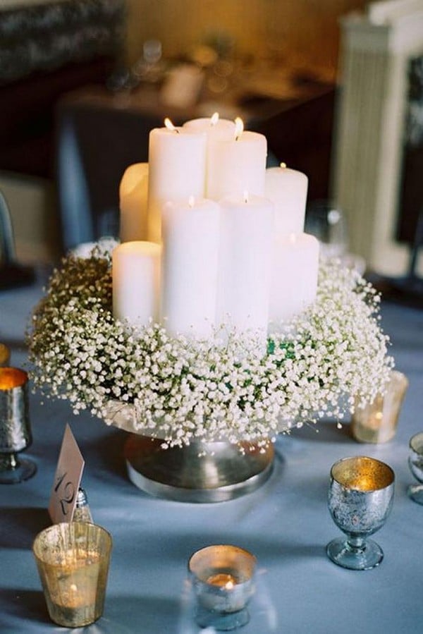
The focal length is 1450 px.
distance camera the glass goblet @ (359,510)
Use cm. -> 159cm
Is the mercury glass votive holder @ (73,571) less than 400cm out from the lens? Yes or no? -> Yes
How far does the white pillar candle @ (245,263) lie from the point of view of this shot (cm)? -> 164cm
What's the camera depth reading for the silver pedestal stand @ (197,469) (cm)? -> 176cm
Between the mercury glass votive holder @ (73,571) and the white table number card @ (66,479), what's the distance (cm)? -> 18cm
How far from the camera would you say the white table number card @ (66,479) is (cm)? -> 165cm
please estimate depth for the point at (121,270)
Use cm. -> 167cm
